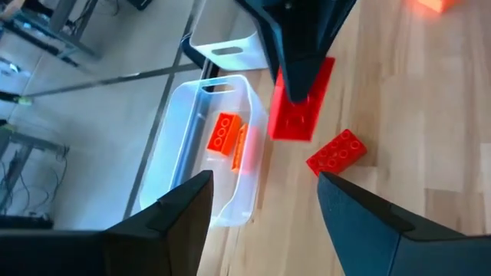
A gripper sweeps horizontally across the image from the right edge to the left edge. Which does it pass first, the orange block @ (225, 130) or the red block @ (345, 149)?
the red block
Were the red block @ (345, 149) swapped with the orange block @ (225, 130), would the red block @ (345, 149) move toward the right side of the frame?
no
